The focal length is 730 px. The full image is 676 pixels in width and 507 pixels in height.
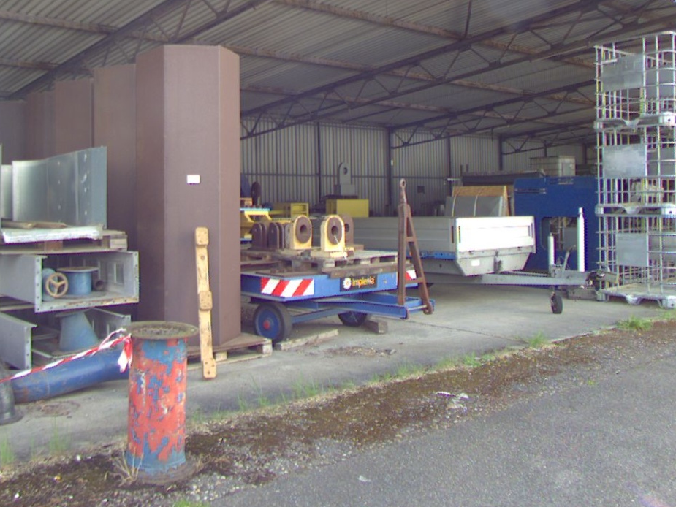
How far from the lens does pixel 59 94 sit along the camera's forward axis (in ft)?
24.3

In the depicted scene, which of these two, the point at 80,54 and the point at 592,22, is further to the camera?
the point at 592,22

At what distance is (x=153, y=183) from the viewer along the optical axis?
242 inches

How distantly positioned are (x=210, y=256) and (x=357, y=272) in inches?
70.6

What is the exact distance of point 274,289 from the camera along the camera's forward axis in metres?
6.78

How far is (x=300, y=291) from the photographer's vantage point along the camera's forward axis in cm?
677

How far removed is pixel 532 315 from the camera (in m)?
9.17

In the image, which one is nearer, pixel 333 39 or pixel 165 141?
pixel 165 141

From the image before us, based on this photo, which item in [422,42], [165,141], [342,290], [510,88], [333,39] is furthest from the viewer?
[510,88]

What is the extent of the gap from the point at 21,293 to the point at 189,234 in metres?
1.48

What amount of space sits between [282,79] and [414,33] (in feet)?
14.5

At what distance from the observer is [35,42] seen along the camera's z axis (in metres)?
13.9

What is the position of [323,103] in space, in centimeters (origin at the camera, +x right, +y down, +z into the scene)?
(-49, -465, 2345)

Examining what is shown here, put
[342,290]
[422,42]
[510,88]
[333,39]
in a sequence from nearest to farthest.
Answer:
[342,290] < [333,39] < [422,42] < [510,88]

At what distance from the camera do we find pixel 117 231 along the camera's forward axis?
682cm

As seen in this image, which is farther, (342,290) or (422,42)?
(422,42)

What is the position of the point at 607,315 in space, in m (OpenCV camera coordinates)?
(3.05, 0.66, 9.27)

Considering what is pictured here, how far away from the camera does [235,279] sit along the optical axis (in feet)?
21.3

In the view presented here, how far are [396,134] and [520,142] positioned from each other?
8.65 metres

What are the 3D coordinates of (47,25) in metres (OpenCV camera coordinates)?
(-5.57, -4.22, 13.04)

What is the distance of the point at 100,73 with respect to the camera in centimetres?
672

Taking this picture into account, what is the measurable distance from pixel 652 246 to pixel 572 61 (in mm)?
12124

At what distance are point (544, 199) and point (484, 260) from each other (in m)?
2.72
